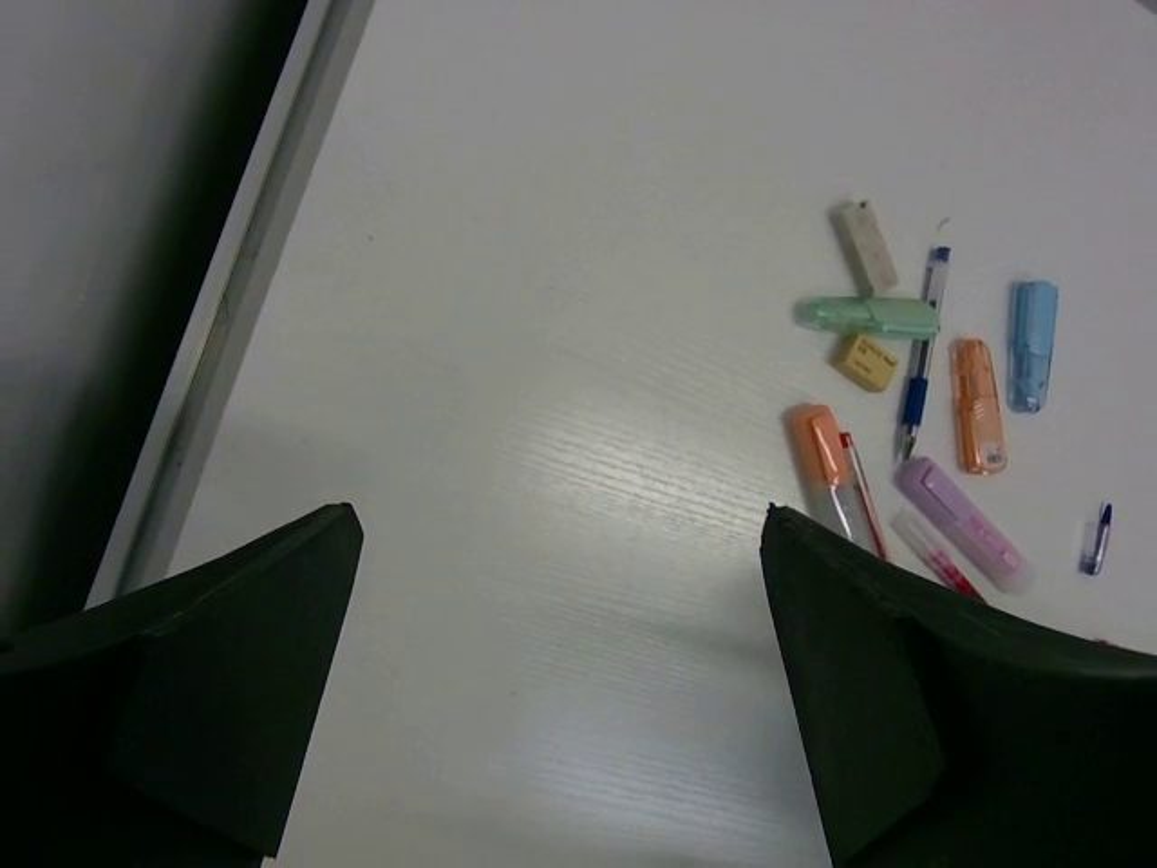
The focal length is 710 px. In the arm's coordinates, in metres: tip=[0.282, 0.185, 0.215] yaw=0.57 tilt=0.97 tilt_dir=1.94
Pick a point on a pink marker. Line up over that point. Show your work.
Pink marker: pixel (913, 532)
Spot straight below the gripper: (454, 501)
Error right in the image ≈ 0.278 m
Error up in the image ≈ -0.024 m
Image right, in the arm's axes = (cos(yaw), sin(yaw)) = (cos(0.57), sin(0.57)) = (0.842, 0.540)
Image up, in the arm's axes = (-sin(yaw), cos(yaw)) = (-0.540, 0.842)
Move = error right × image right + error up × image up = 0.278 × (0.842, 0.540) + (-0.024) × (-0.540, 0.842) = (0.247, 0.130) m
Goal = tip + move = (0.282, 0.185) + (0.247, 0.130) = (0.529, 0.315) m
Length of the move = √(0.247² + 0.130²) = 0.279 m
Lined up before the move (within 0.02 m)? 0.279 ≥ 0.02, so no
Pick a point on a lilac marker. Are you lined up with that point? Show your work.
Lilac marker: pixel (922, 480)
Spot straight below the gripper: (454, 501)
Error right in the image ≈ 0.273 m
Error up in the image ≈ 0.008 m
Image right, in the arm's axes = (cos(yaw), sin(yaw)) = (cos(0.57), sin(0.57)) = (0.842, 0.540)
Image up, in the arm's axes = (-sin(yaw), cos(yaw)) = (-0.540, 0.842)
Move = error right × image right + error up × image up = 0.273 × (0.842, 0.540) + 0.008 × (-0.540, 0.842) = (0.226, 0.154) m
Goal = tip + move = (0.282, 0.185) + (0.226, 0.154) = (0.508, 0.339) m
Length of the move = √(0.226² + 0.154²) = 0.273 m
Lined up (within 0.02 m)? 0.273 ≥ 0.02, so no
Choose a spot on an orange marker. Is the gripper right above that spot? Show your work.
Orange marker: pixel (973, 378)
Spot straight below the gripper: (454, 501)
Error right in the image ≈ 0.316 m
Error up in the image ≈ 0.069 m
Image right, in the arm's axes = (cos(yaw), sin(yaw)) = (cos(0.57), sin(0.57)) = (0.842, 0.540)
Image up, in the arm's axes = (-sin(yaw), cos(yaw)) = (-0.540, 0.842)
Move = error right × image right + error up × image up = 0.316 × (0.842, 0.540) + 0.069 × (-0.540, 0.842) = (0.229, 0.229) m
Goal = tip + move = (0.282, 0.185) + (0.229, 0.229) = (0.511, 0.414) m
Length of the move = √(0.229² + 0.229²) = 0.324 m
Lined up (within 0.02 m)? 0.324 ≥ 0.02, so no
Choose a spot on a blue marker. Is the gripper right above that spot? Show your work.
Blue marker: pixel (937, 266)
Spot straight below the gripper: (454, 501)
Error right in the image ≈ 0.294 m
Error up in the image ≈ 0.140 m
Image right, in the arm's axes = (cos(yaw), sin(yaw)) = (cos(0.57), sin(0.57)) = (0.842, 0.540)
Image up, in the arm's axes = (-sin(yaw), cos(yaw)) = (-0.540, 0.842)
Move = error right × image right + error up × image up = 0.294 × (0.842, 0.540) + 0.140 × (-0.540, 0.842) = (0.172, 0.277) m
Goal = tip + move = (0.282, 0.185) + (0.172, 0.277) = (0.454, 0.462) m
Length of the move = √(0.172² + 0.277²) = 0.326 m
Lined up (within 0.02 m)? 0.326 ≥ 0.02, so no
